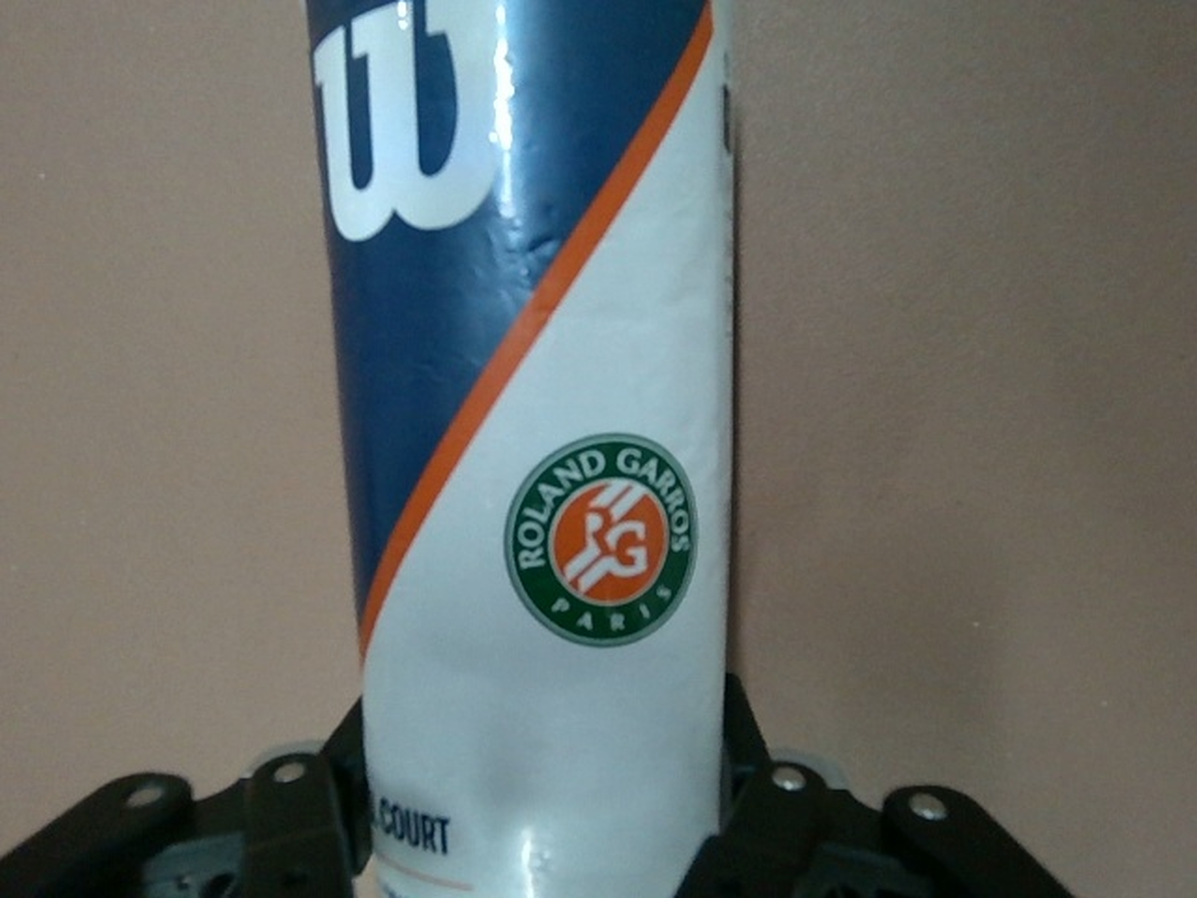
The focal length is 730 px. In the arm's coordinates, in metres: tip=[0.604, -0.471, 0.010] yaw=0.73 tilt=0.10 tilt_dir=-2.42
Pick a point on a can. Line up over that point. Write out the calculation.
Can: pixel (526, 154)
Where the gripper would land: (558, 731)
Gap right in the image ≈ 0.009 m (measured parallel to the ground, though from here the point appears left of the landing spot)
Gap up in the image ≈ 0.107 m
Image right, in the arm's axes = (cos(yaw), sin(yaw)) = (cos(0.73), sin(0.73)) = (0.745, 0.667)
Image up, in the arm's axes = (-sin(yaw), cos(yaw)) = (-0.667, 0.745)
Move = gap right × image right + gap up × image up = 0.009 × (0.745, 0.667) + 0.107 × (-0.667, 0.745) = (-0.065, 0.086) m
Target = tip + move = (0.604, -0.471) + (-0.065, 0.086) = (0.539, -0.385) m
Distance to move = √((-0.065)² + 0.086²) = 0.108 m
Lined up before the move (within 0.02 m)? 0.108 ≥ 0.02, so no
